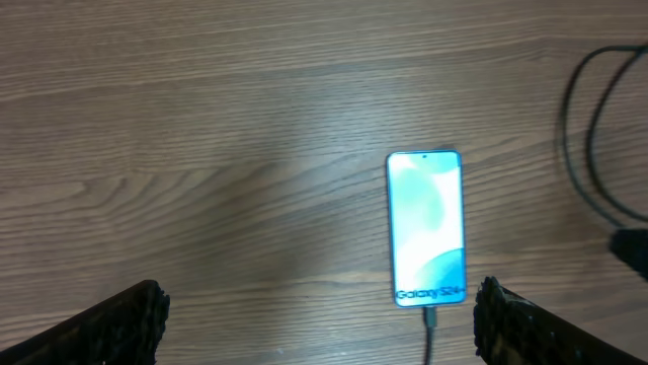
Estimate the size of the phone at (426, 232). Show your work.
Physical size: about 15.8 cm
Edges: (423, 151), (430, 306)
Apparent size = sqrt((430 - 423)^2 + (306 - 151)^2) = 155 px
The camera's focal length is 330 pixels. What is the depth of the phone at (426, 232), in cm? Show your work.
Depth = focal length * physical size / apparent size = 330 * 15.8 / 155 = 33.6 cm
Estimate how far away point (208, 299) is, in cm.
32.9
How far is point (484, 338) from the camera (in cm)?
9.4
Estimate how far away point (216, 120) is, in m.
0.327
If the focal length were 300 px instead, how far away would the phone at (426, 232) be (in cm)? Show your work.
Depth = focal length * physical size / apparent size = 300 * 15.8 / 155 = 30.6 cm
